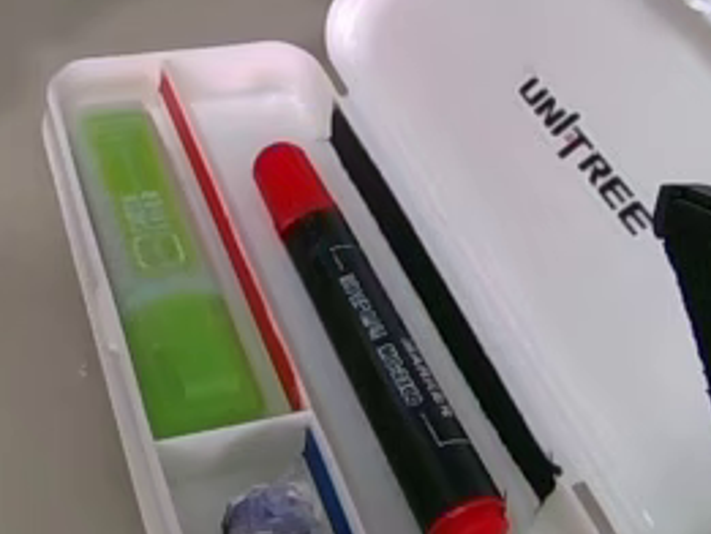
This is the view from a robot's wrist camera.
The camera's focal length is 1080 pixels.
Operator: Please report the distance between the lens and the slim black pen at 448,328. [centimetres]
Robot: In camera coordinates, the slim black pen at 448,328 has a depth of 27.4 centimetres.
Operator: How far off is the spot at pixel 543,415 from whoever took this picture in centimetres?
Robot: The estimated depth of the spot at pixel 543,415 from the camera is 25.6 centimetres.
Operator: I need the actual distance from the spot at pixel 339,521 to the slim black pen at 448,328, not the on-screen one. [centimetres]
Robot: Going straight from the spot at pixel 339,521 to the slim black pen at 448,328 covers 5.9 centimetres.
